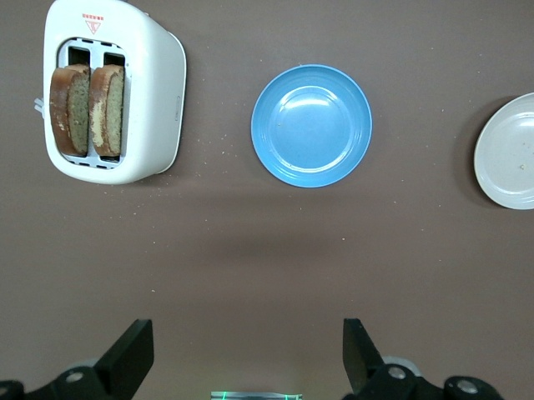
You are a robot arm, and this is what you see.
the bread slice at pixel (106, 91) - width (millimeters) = 35
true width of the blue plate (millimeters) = 197
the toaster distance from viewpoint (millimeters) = 371
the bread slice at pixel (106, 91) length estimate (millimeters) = 102
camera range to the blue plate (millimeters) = 545
